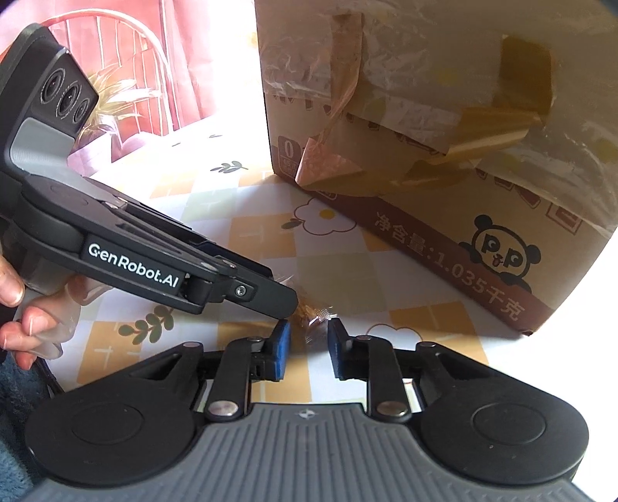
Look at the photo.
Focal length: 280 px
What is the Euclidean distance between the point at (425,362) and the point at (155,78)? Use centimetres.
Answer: Close to 57.9 centimetres.
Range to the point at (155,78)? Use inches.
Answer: 15.9 inches, roughly.
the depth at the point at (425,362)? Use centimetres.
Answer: 7.9 centimetres from the camera.
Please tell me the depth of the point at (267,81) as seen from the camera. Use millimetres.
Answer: The depth is 228 millimetres.
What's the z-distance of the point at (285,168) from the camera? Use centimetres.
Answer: The camera is 28.0 centimetres from the point at (285,168).
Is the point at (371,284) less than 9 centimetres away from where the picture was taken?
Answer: No.
